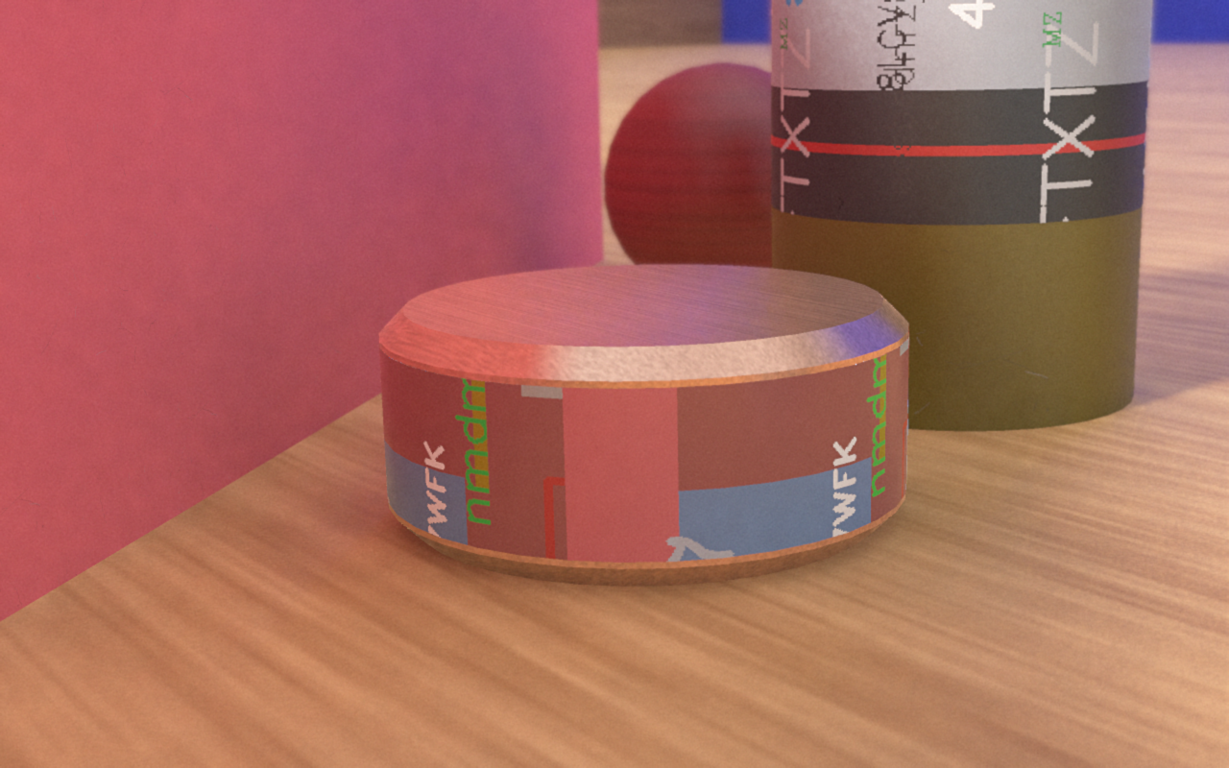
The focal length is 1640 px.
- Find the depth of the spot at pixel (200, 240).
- approximately 27.9 cm
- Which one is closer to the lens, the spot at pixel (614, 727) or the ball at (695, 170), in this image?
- the spot at pixel (614, 727)
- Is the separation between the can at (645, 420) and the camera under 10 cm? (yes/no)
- no
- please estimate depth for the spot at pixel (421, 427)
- approximately 24.2 cm
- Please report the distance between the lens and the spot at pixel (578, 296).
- approximately 26.9 cm
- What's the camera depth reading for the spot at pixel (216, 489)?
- approximately 28.7 cm
